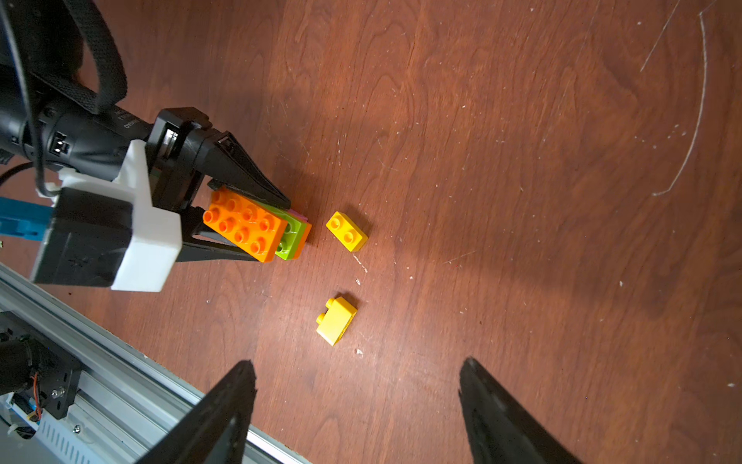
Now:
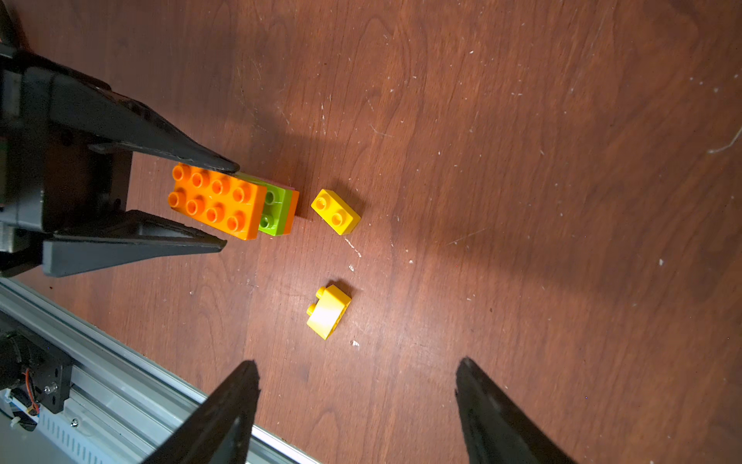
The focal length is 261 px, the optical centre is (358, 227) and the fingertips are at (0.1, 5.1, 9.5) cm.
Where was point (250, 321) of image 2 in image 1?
[261, 329]
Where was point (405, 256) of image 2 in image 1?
[406, 273]
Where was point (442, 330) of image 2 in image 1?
[438, 340]
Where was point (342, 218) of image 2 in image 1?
[353, 236]
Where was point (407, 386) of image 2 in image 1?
[405, 393]
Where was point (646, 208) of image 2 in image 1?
[606, 238]
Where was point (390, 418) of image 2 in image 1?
[389, 424]
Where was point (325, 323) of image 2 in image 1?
[332, 332]
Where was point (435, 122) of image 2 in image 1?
[434, 160]
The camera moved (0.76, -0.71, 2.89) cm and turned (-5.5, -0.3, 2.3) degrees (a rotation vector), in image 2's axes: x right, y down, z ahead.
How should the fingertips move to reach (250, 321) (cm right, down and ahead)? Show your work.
Match in image 1: (261, 329)
Lens distortion: small
With the camera's turn undone = (261, 329) rotated by (5.5, 0.3, -2.3) degrees = (269, 305)
Shift in x = 269 − 250 = 19 px
Pixels from centre = 269 − 358 = -89 px
Depth = (focal length × move right − pixels from centre × move ahead) ÷ shift = (261 × 0.76 − (-89) × 2.89) ÷ 19 = (198.36 − (-257.21)) ÷ 19 = 455.57 ÷ 19 = 24.0 cm
Right of the camera ≈ -9.9 cm
Down from the camera ≈ 8.1 cm
From the fingertips = (right, down, depth) − fingertips = (-9.9, 8.1, 24.0) − (0.1, 5.1, 9.5) = (-10.0, 3.0, 14.5) cm
Would closing now pinch that exact spot? no
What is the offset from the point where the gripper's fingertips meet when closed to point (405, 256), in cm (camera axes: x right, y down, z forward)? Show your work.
Match in image 1: (406, 273)
Lens distortion: small, but non-square pixels can throw off triangulation
Depth by eye ≈ 18.7 cm
Right of the camera = (x − centre x) × depth ÷ focal length = (405 − 358) × 18.7 ÷ 261 = 3.4 cm
Down from the camera = (y − centre y) × depth ÷ focal length = (256 − 227) × 18.7 ÷ 261 = 2.1 cm
From the fingertips = (right, down, depth) − fingertips = (3.4, 2.1, 18.7) − (0.1, 5.1, 9.5) = (3.3, -3.0, 9.2) cm
Would closing now pinch that exact spot? no
